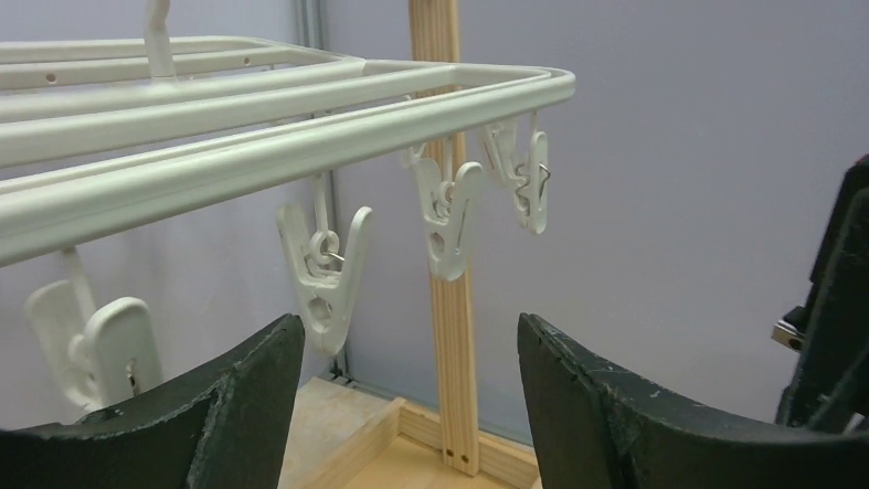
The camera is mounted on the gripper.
Estimate how much forward motion is left before the fingertips draw level with the small white plastic clip at [522, 177]. Give it in cm. 11.8 centimeters from the fingertips.
Is the small white plastic clip at [522, 177] leftwards compared to the claw? No.
